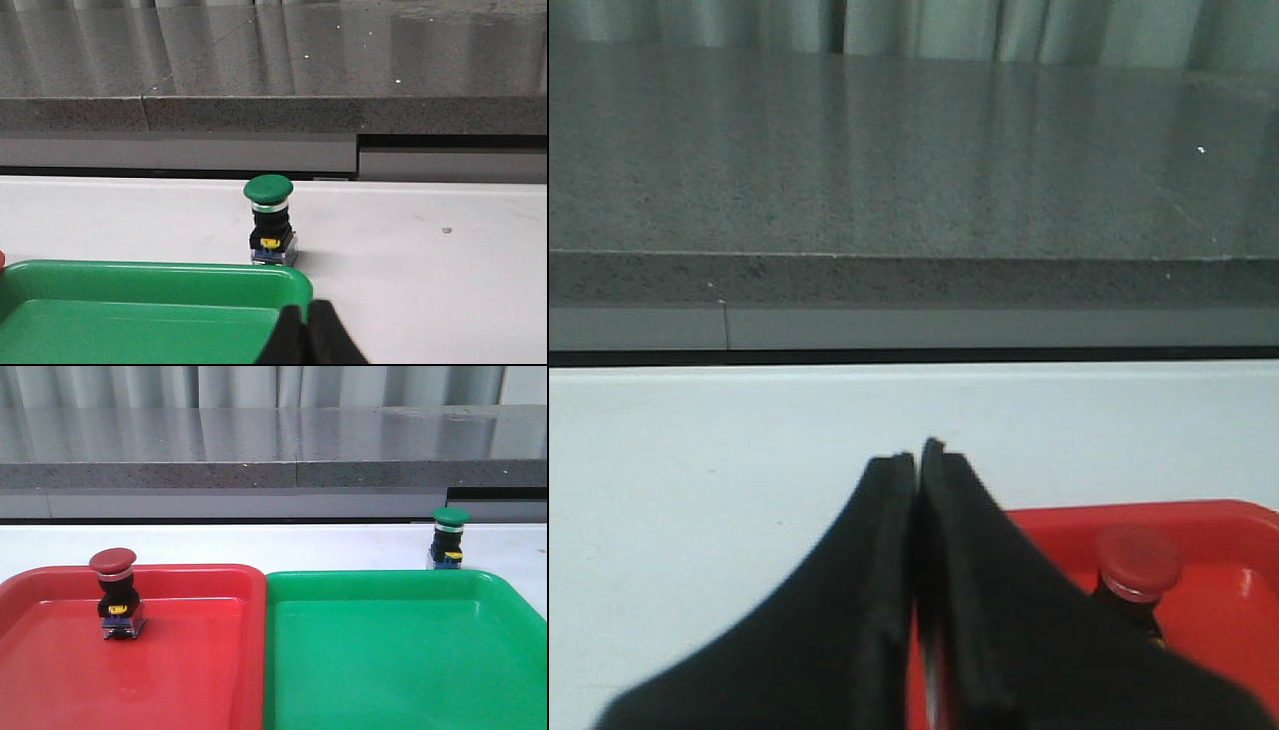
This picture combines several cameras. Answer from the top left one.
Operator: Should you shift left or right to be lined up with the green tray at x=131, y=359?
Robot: Left
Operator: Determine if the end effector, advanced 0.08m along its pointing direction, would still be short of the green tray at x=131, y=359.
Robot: Yes
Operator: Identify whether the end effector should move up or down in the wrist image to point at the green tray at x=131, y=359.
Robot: Down
